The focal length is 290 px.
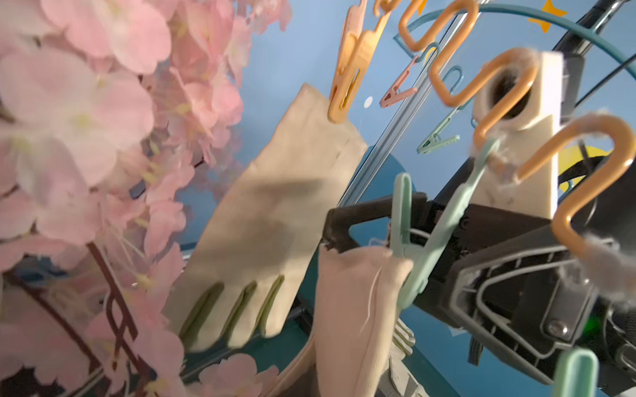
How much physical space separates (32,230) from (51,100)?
0.193 feet

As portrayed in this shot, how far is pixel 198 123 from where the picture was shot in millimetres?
190

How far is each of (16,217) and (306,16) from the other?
0.389 metres

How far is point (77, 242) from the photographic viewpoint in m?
0.139

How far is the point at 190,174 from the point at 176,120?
3.0cm

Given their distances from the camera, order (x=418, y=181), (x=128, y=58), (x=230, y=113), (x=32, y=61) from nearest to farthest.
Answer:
(x=32, y=61)
(x=128, y=58)
(x=230, y=113)
(x=418, y=181)

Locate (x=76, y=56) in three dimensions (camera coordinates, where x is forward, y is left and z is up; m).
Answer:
(0.116, 0.083, 0.045)

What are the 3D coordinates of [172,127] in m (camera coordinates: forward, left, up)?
(0.191, 0.087, 0.038)

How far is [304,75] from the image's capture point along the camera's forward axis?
48.4 centimetres

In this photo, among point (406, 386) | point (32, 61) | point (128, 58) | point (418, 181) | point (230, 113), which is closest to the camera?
point (32, 61)

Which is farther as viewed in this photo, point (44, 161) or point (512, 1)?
point (512, 1)

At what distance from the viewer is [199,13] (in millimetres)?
182

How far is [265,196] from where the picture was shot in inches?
7.94

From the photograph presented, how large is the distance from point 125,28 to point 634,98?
783 millimetres

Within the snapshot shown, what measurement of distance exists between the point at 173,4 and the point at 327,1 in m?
0.342

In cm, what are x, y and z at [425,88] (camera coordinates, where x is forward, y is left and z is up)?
(74.0, -27.4, 25.2)

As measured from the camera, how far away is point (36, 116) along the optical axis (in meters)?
0.105

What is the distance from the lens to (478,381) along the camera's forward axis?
26.85 inches

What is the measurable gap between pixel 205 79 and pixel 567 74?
191 millimetres

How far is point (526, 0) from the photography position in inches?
24.39

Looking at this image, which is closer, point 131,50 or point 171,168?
point 131,50

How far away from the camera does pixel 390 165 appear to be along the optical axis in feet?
2.648

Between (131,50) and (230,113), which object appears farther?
(230,113)
